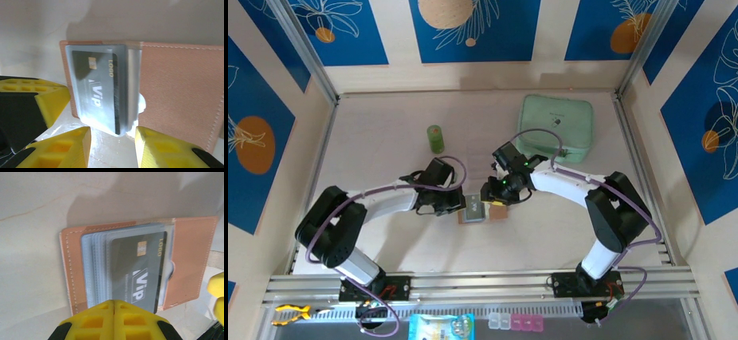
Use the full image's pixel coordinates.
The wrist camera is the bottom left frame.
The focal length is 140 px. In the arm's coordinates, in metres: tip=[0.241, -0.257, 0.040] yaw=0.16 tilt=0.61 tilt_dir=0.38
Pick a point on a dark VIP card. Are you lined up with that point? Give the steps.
Dark VIP card: at (140, 273)
Where the gripper would land if it went straight down: (107, 300)
Offset right in the picture ≈ 0.031 m
Offset up in the picture ≈ 0.013 m
Picture right, in the arm's axes = (cos(yaw), sin(yaw)) = (cos(0.16), sin(0.16)) = (0.987, 0.159)
Picture up, in the arm's axes = (-sin(yaw), cos(yaw)) = (-0.159, 0.987)
Move = offset right × picture right + offset up × picture up = 0.031 × (0.987, 0.159) + 0.013 × (-0.159, 0.987) = (0.029, 0.018) m
New position = tip + move = (0.241, -0.257) + (0.029, 0.018) = (0.270, -0.239) m
Distance to move = √(0.029² + 0.018²) = 0.034 m
Lined up (within 0.02 m)? 0.034 ≥ 0.02, so no
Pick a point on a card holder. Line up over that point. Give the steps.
Card holder: at (189, 262)
Where the gripper would land if it went straight down: (107, 300)
Offset right in the picture ≈ 0.104 m
Offset up in the picture ≈ 0.005 m
Picture right, in the arm's axes = (cos(yaw), sin(yaw)) = (cos(0.16), sin(0.16)) = (0.987, 0.159)
Picture up, in the arm's axes = (-sin(yaw), cos(yaw)) = (-0.159, 0.987)
Move = offset right × picture right + offset up × picture up = 0.104 × (0.987, 0.159) + 0.005 × (-0.159, 0.987) = (0.102, 0.021) m
New position = tip + move = (0.241, -0.257) + (0.102, 0.021) = (0.343, -0.236) m
Distance to move = √(0.102² + 0.021²) = 0.104 m
Lined up before moving (within 0.02 m)? 0.104 ≥ 0.02, so no
